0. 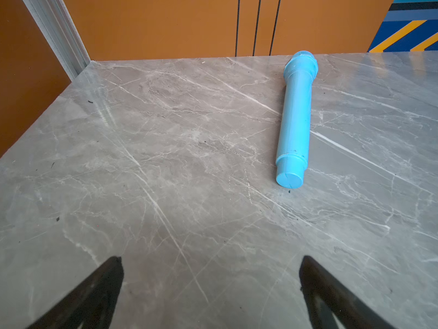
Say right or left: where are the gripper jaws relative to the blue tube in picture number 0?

left

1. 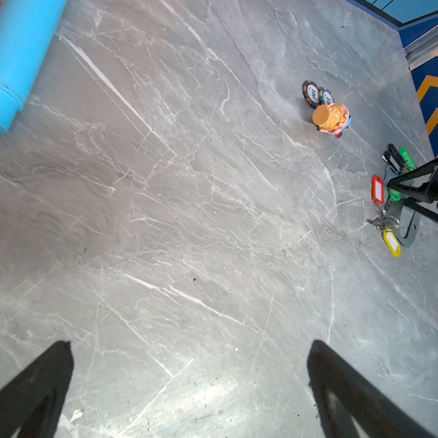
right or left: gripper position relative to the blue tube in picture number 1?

right

